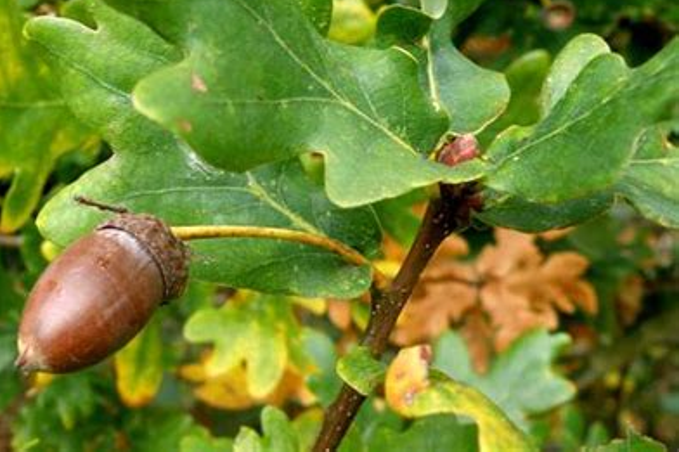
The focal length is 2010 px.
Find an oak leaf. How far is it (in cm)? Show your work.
Position in the image: (494, 293)
Edges: (404, 310), (582, 276)
Size in pixels = sqrt((582 - 404)^2 + (310 - 276)^2) = 181 px
Real size ≈ 4.5 cm
Depth = focal length * real size / size in pixels = 2010 * 4.5 / 181 = 50.0 cm
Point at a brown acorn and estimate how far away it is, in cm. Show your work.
Position in the image: (101, 293)
Edges: (18, 366), (170, 232)
Size in pixels = sqrt((170 - 18)^2 + (366 - 232)^2) = 203 px
Real size ≈ 2.9 cm
Depth = focal length * real size / size in pixels = 2010 * 2.9 / 203 = 28.7 cm
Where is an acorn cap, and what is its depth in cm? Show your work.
Position in the image: (156, 248)
Edges: (127, 213), (186, 283)
Size in pixels = sqrt((186 - 127)^2 + (283 - 213)^2) = 92 px
Real size ≈ 1.3 cm
Depth = focal length * real size / size in pixels = 2010 * 1.3 / 92 = 28.4 cm
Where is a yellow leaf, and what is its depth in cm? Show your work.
Position in the image: (141, 368)
Edges: (130, 406), (155, 319)
Size in pixels = sqrt((155 - 130)^2 + (406 - 319)^2) = 91 px
Real size ≈ 1.9 cm
Depth = focal length * real size / size in pixels = 2010 * 1.9 / 91 = 42.0 cm
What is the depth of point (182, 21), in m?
0.28
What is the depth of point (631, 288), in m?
0.56
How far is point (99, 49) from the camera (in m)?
0.32
